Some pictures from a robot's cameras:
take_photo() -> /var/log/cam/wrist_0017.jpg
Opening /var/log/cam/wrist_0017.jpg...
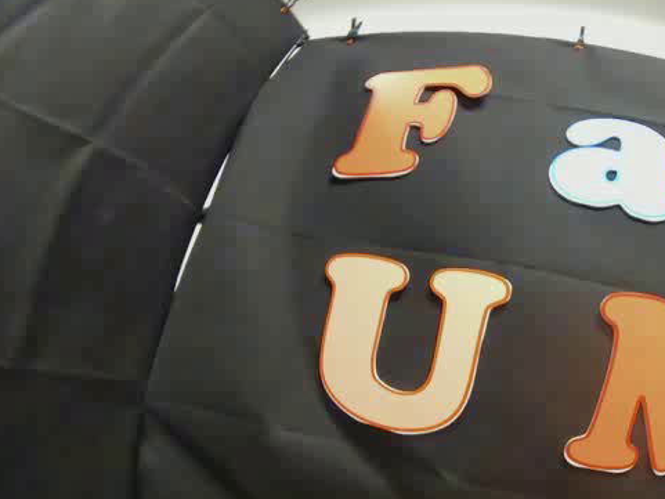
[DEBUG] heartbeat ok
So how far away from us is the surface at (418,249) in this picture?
Somewhere near 732 millimeters.
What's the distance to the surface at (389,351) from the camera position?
Its depth is about 691 millimeters.
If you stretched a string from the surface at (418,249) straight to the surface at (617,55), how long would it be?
I'd say 668 millimeters.
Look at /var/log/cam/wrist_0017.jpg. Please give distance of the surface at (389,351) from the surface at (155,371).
About 505 millimeters, straight-line.
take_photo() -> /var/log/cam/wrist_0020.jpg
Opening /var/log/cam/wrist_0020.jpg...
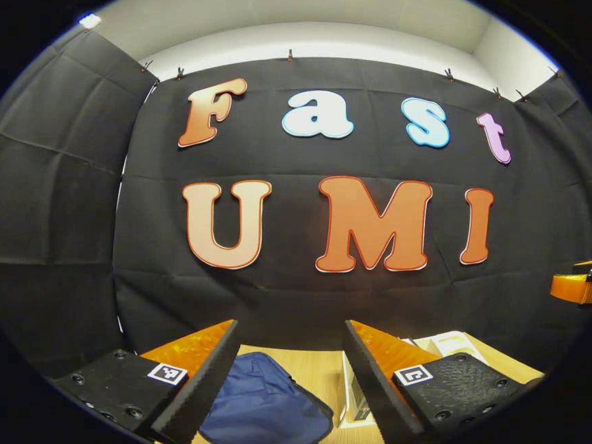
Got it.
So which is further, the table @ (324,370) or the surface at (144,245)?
The surface at (144,245) is the more distant one.
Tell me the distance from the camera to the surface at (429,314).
The depth is 616 millimeters.
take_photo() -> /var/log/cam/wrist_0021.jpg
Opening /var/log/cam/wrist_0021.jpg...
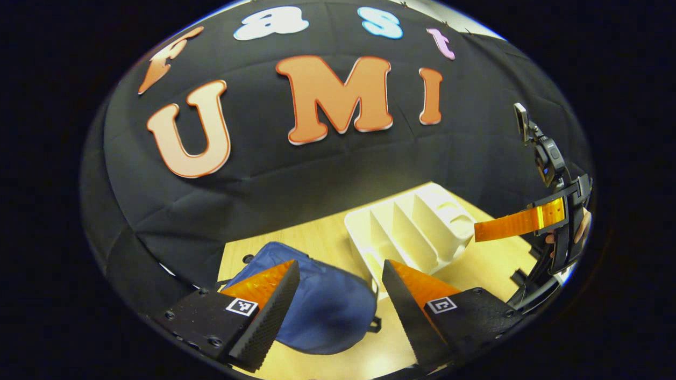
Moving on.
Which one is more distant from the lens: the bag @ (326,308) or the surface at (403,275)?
I'd go with the bag @ (326,308).
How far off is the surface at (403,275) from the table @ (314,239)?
Around 496 millimeters, point to point.
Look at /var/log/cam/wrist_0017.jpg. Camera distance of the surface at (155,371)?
The surface at (155,371) sits about 850 millimeters away.
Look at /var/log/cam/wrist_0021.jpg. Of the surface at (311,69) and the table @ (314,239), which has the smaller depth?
The surface at (311,69) is closer.
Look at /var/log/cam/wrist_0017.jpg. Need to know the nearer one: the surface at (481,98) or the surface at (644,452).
Pretty sure it's the surface at (644,452).
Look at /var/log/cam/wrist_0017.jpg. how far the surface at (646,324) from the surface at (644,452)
Looks like 236 millimeters.
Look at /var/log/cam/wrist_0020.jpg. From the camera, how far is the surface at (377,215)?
The camera is 625 millimeters from the surface at (377,215).
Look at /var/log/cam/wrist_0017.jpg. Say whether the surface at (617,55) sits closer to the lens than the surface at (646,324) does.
no
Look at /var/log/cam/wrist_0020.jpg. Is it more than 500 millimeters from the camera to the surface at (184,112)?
yes
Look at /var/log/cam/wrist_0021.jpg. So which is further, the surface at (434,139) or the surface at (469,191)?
That would be the surface at (469,191).
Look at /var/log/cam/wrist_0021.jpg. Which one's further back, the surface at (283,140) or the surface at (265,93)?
I think the surface at (283,140).
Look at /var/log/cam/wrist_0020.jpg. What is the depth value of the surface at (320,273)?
Maybe 651 millimeters.
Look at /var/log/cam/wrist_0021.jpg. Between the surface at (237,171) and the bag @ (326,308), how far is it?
Close to 477 millimeters.
